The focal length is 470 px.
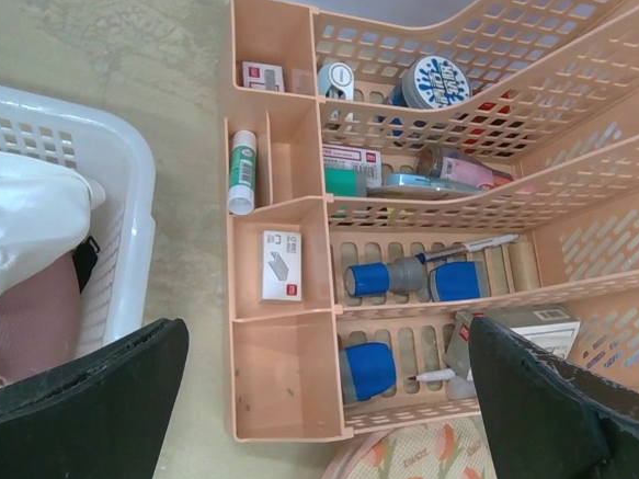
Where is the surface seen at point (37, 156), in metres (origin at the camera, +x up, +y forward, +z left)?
(0.052, 0.306, 0.176)

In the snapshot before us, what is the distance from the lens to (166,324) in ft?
0.44

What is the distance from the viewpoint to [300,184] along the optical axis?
39.3 centimetres

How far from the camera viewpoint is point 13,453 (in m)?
0.07

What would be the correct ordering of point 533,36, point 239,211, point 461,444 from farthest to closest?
point 533,36 > point 461,444 > point 239,211

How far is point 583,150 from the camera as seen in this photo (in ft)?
1.38

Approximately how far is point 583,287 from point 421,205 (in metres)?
0.13

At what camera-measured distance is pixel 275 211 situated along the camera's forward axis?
0.35m

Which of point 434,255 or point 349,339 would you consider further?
point 434,255

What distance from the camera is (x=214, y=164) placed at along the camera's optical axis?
415 mm

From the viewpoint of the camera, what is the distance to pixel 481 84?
0.48 meters

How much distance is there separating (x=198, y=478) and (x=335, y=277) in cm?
18.9

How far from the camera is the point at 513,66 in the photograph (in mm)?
456

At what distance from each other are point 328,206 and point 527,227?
0.751ft

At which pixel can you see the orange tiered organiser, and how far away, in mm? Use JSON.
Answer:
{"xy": [283, 387], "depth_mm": 378}

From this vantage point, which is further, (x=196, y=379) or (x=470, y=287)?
(x=470, y=287)

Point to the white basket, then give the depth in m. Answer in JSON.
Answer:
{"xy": [125, 201], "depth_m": 0.290}

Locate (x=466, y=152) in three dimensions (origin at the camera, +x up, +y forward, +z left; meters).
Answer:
(0.084, 0.452, -0.143)

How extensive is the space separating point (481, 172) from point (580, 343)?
184 millimetres

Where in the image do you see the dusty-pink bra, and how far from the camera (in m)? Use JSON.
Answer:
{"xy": [21, 332], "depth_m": 0.289}
